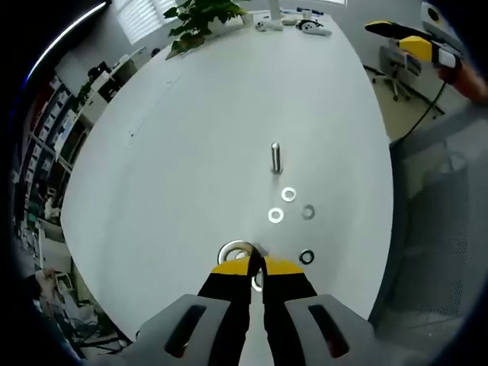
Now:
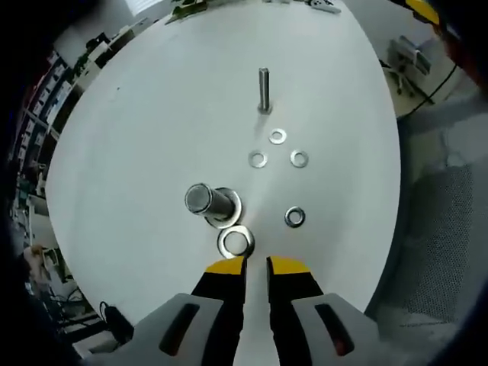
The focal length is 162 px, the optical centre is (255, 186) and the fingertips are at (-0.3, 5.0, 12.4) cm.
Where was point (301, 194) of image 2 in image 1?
[310, 239]
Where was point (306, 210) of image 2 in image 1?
[315, 250]
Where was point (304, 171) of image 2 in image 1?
[312, 221]
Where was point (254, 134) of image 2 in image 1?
[269, 194]
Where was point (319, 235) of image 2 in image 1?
[325, 267]
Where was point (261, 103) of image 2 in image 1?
[274, 166]
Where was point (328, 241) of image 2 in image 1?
[332, 270]
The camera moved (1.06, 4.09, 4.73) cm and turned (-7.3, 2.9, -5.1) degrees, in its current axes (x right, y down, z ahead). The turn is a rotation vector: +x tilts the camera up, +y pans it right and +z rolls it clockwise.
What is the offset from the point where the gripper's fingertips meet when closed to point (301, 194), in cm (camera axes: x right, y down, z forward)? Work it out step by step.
Match in image 1: (310, 239)
Lens distortion: too large to triangulate
Depth ≈ 15.3 cm
Right of the camera ≈ 4.5 cm
Down from the camera ≈ 0.8 cm
From the fingertips = (right, down, depth) - fingertips = (4.5, 0.8, 15.3) - (-0.3, 5.0, 12.4) = (4.8, -4.2, 2.9) cm
If I closed now, would that point be between the fingertips? no
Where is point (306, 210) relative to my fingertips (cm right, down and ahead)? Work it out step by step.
Match in image 1: (315, 250)
Lens distortion: too large to triangulate
Depth ≈ 14.9 cm
Right of the camera ≈ 5.0 cm
Down from the camera ≈ 2.3 cm
From the fingertips = (right, down, depth) - fingertips = (5.0, 2.3, 14.9) - (-0.3, 5.0, 12.4) = (5.3, -2.7, 2.5) cm
If I closed now, would that point be between the fingertips? no
